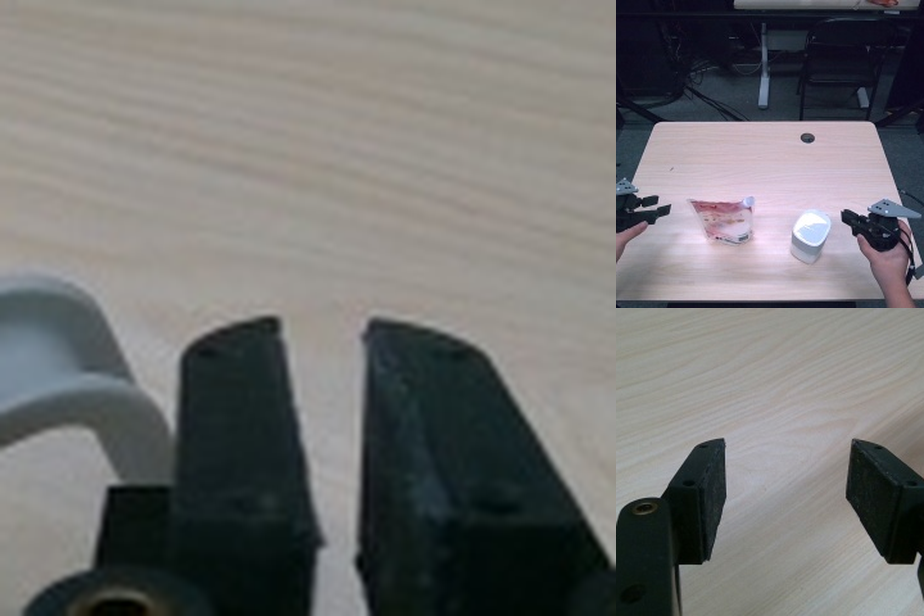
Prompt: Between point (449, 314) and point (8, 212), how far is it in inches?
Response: 4.4

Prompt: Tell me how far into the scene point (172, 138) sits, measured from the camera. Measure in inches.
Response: 12.3

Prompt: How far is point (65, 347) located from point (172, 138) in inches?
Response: 6.5

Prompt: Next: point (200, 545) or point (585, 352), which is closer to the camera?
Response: point (200, 545)

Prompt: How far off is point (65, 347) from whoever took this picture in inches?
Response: 6.0

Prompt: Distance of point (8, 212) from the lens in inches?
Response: 11.8

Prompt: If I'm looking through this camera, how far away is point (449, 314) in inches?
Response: 10.4

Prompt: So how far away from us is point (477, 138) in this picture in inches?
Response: 11.9

